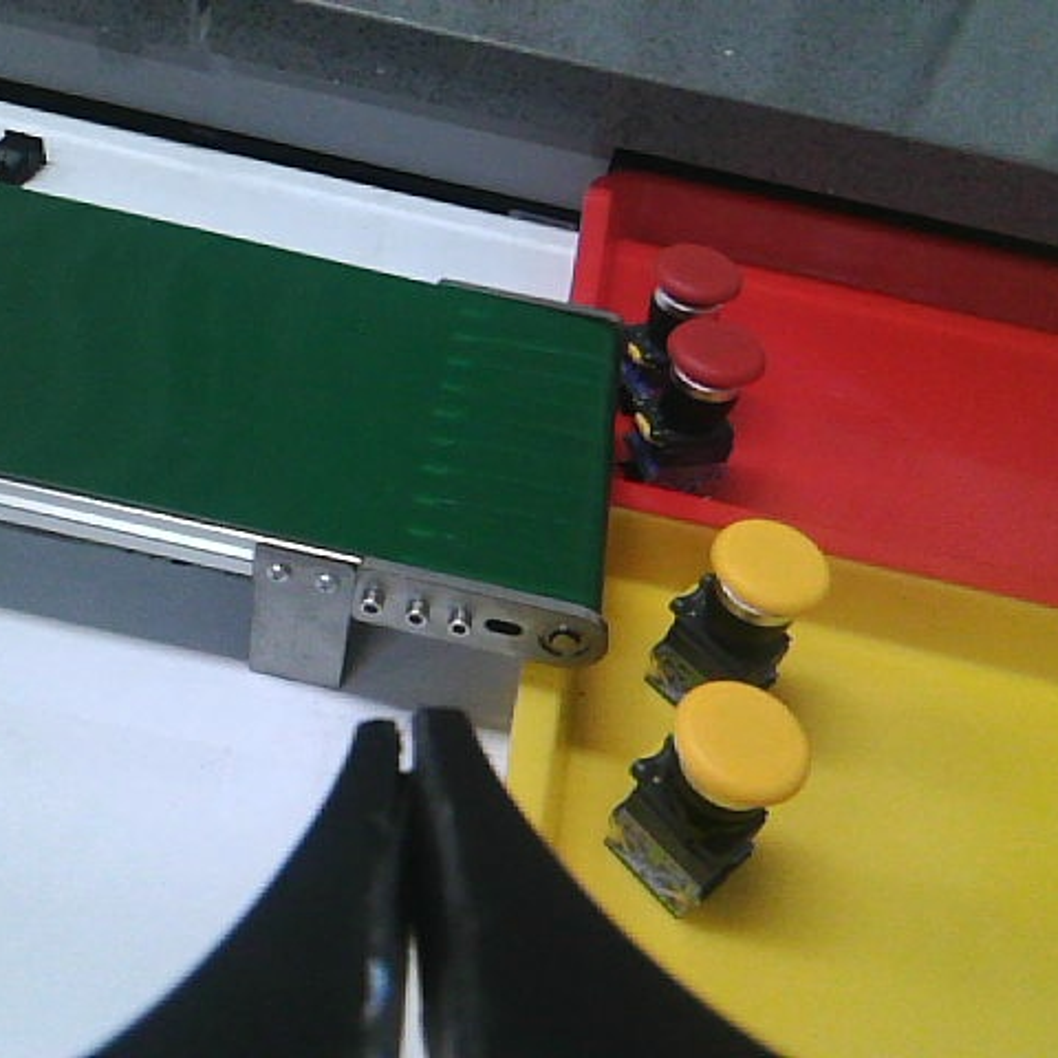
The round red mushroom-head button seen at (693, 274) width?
approximately 3.4 centimeters
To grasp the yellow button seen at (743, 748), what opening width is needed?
approximately 3.6 centimeters
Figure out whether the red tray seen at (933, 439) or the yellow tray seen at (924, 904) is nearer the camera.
the yellow tray
